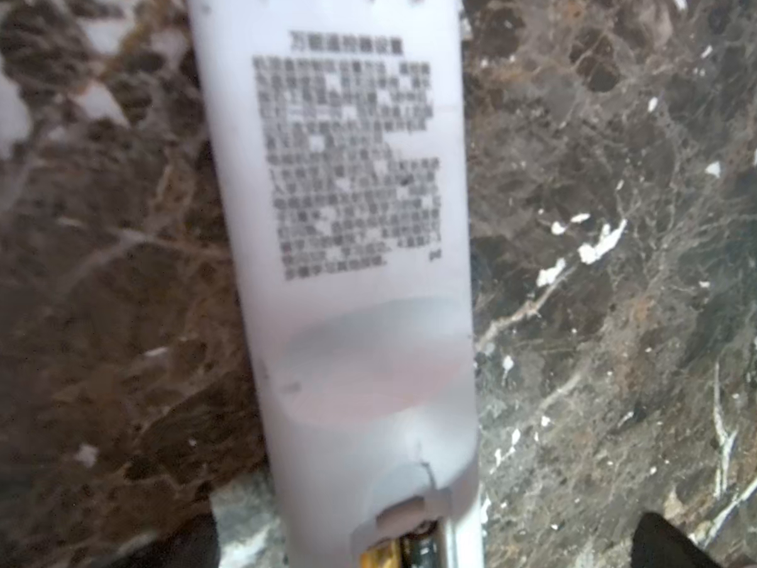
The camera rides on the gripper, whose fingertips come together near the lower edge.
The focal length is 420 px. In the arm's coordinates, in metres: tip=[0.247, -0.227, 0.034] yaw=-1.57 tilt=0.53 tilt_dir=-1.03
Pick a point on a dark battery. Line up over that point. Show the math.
Dark battery: at (380, 560)
Spot straight below the gripper: (407, 524)
Offset right in the image ≈ -0.007 m
Offset up in the image ≈ -0.007 m
Image right, in the arm's axes = (cos(yaw), sin(yaw)) = (cos(-1.57), sin(-1.57)) = (0.001, -1.000)
Image up, in the arm's axes = (-sin(yaw), cos(yaw)) = (1.000, 0.001)
Move = offset right × image right + offset up × image up = -0.007 × (0.001, -1.000) + (-0.007) × (1.000, 0.001) = (-0.007, 0.007) m
New position = tip + move = (0.247, -0.227) + (-0.007, 0.007) = (0.240, -0.220) m
Length of the move = √((-0.007)² + 0.007²) = 0.010 m
Lined up to begin with (within 0.02 m)? 0.010 < 0.02, so yes
